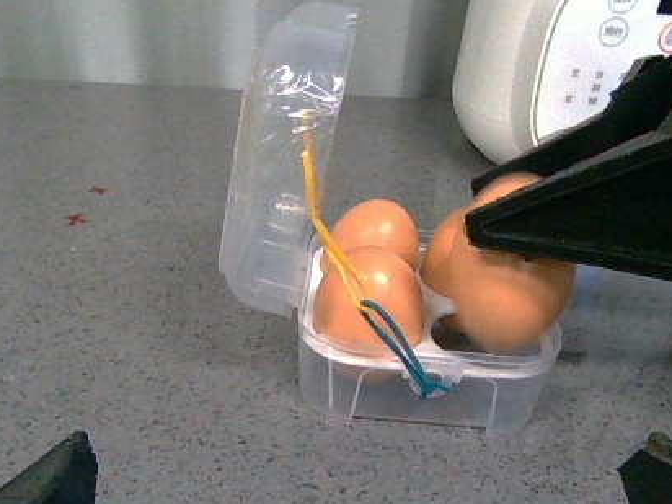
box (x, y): <420, 382>
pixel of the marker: marker not found
